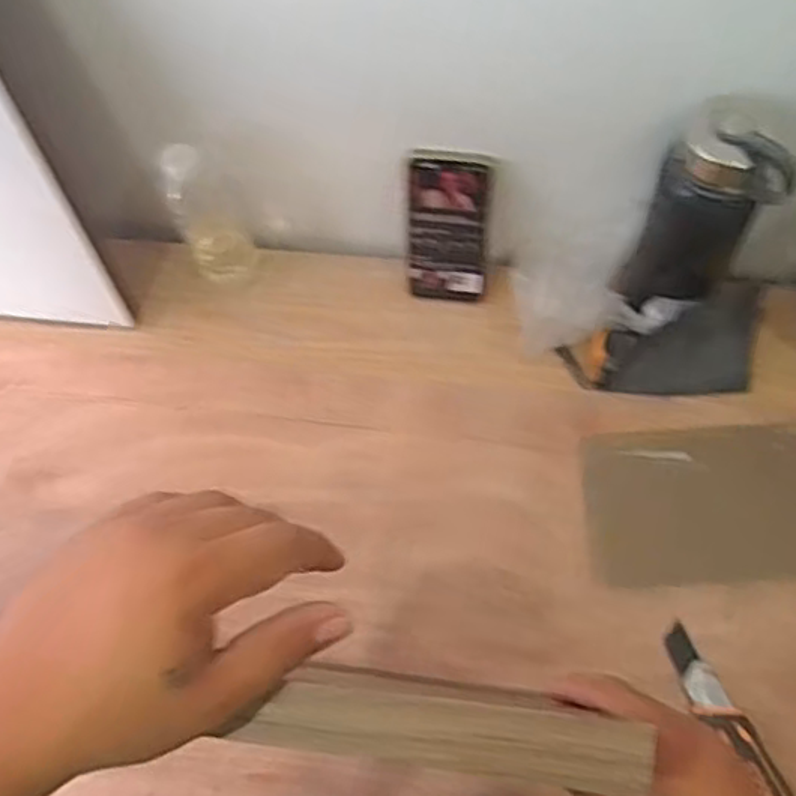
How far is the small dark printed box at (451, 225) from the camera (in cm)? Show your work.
Edges: (452, 152), (439, 299)
Real size: about 14.1 cm
Apparent size = sqrt((452 - 439)^2 + (299 - 152)^2) = 148 px
Focal length: about 850 px
Depth = focal length * real size / apparent size = 850 * 14.1 / 148 = 81.0 cm
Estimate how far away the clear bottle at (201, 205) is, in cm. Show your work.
Edges: (169, 144), (243, 282)
Real size: about 15.2 cm
Apparent size = sqrt((243 - 169)^2 + (282 - 144)^2) = 157 px
Depth = focal length * real size / apparent size = 850 * 15.2 / 157 = 82.3 cm
